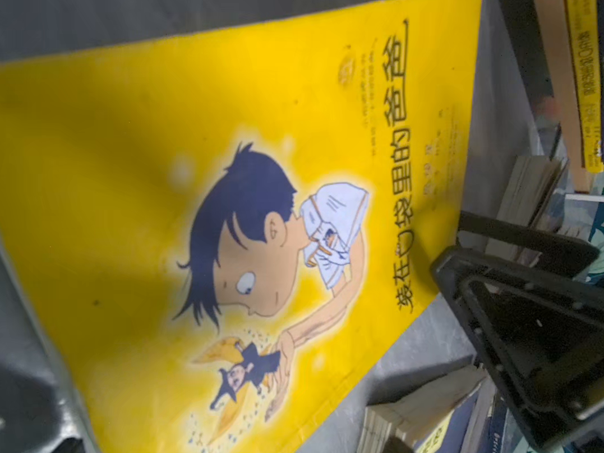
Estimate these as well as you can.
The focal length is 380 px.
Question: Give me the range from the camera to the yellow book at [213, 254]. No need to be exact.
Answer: Approximately 10 cm

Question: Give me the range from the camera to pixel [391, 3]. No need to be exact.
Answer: Approximately 13 cm

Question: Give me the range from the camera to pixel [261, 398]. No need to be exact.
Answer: Approximately 13 cm

